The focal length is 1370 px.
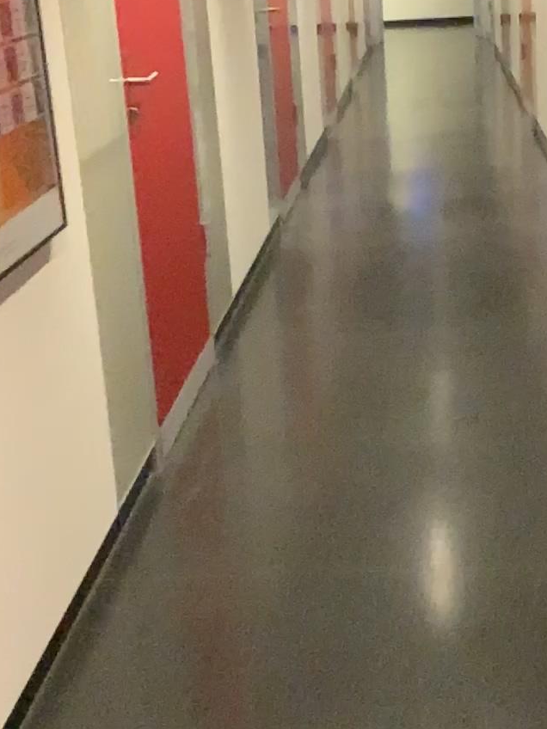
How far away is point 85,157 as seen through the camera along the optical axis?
3265mm

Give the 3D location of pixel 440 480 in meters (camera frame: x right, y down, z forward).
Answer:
(0.44, 0.30, 3.59)

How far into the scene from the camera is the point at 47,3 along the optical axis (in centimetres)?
299

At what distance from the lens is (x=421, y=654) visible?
275 cm

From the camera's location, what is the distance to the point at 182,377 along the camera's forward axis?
439cm

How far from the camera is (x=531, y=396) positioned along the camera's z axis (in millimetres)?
4138

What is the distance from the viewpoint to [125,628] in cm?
294

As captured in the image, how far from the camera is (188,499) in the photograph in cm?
360

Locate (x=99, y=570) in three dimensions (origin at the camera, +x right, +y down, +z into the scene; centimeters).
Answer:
(-40, 48, 323)

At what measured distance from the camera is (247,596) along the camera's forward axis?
3.05 metres

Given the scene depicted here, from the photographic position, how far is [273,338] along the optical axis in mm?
4848
